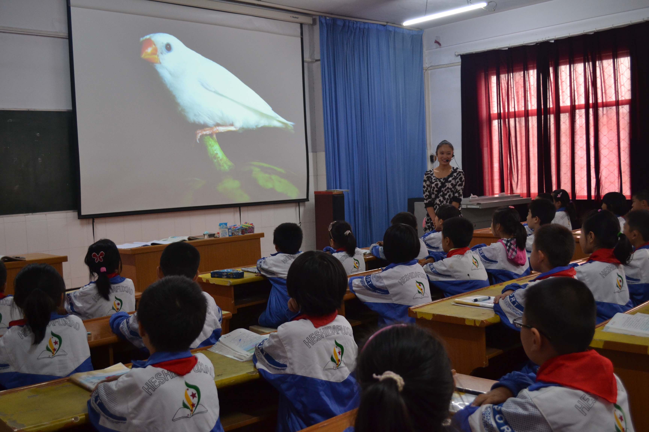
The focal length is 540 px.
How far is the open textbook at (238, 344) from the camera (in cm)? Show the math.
Edge pixels: (208, 350), (268, 335)
Physical size: about 22.5 cm
Apparent size = sqrt((268 - 208)^2 + (350 - 335)^2) = 62 px
Distance from the camera = focal length * physical size / apparent size = 540 * 22.5 / 62 = 196.0 cm
